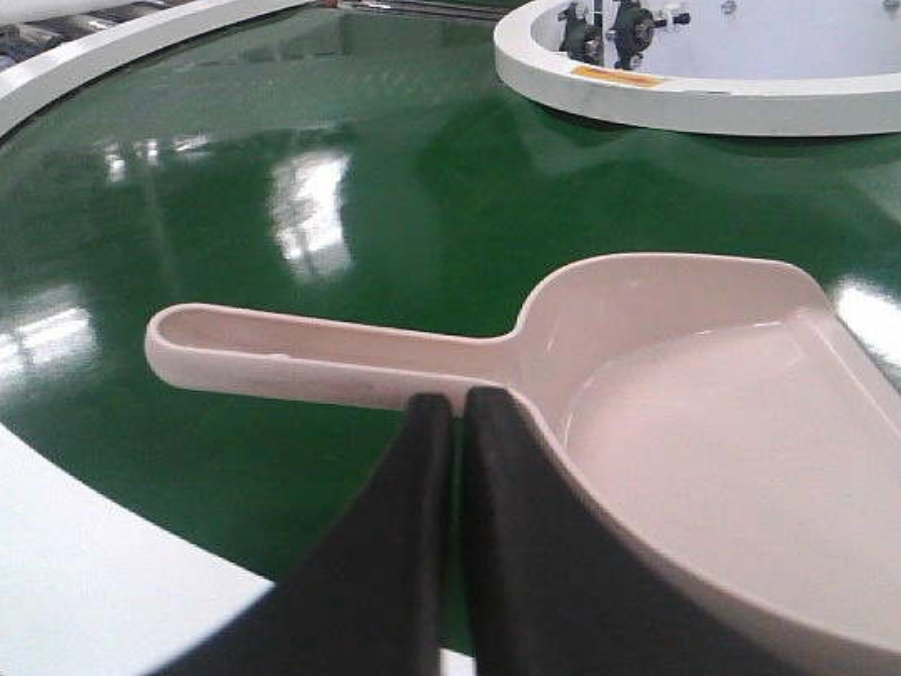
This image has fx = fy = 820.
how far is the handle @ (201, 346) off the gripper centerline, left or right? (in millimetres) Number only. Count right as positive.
-83
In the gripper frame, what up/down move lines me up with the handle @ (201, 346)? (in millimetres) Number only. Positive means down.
63
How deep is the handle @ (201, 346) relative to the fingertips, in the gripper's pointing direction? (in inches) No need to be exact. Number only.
6
